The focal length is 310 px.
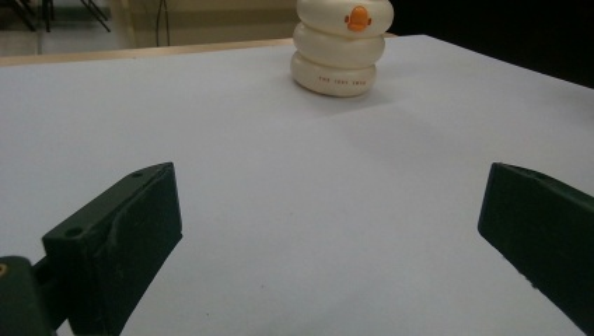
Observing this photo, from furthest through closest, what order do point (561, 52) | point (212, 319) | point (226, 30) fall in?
point (226, 30), point (561, 52), point (212, 319)

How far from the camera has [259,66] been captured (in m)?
0.40

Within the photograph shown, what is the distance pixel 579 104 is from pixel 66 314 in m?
0.58

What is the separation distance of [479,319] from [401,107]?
24.6 cm

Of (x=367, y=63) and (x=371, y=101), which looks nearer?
(x=367, y=63)

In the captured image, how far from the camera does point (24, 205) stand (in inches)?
6.83

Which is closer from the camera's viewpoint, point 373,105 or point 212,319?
point 212,319

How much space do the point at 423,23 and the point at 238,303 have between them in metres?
0.93

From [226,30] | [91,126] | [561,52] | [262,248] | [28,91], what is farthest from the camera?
[226,30]

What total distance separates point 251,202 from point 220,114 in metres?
0.12

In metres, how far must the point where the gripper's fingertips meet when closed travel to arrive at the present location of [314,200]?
0.09

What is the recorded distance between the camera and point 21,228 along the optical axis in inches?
6.31

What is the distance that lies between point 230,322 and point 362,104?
0.27m

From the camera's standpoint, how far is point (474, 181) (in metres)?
0.25

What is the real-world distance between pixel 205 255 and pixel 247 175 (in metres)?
0.07

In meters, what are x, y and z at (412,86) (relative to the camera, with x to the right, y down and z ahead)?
(0.155, -0.111, 0.408)

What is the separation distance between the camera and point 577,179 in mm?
267

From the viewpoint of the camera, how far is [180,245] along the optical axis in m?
0.17

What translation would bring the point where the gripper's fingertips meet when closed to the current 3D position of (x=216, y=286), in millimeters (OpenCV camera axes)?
(-49, 51, 36)

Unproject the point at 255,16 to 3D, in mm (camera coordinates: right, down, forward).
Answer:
(-222, -816, 1623)

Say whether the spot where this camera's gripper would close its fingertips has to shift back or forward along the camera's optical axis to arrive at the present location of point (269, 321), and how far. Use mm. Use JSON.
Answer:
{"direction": "forward", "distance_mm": 26}

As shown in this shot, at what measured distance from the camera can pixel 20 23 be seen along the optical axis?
2611 millimetres

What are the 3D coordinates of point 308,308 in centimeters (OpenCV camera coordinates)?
(0.6, 6.8, 14.6)

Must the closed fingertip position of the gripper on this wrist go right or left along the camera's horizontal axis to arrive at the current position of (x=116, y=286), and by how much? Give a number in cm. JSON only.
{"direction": "left", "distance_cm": 4.9}

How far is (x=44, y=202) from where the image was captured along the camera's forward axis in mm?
176

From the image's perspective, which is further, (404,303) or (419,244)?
(419,244)

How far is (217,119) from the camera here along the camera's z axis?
0.909 ft
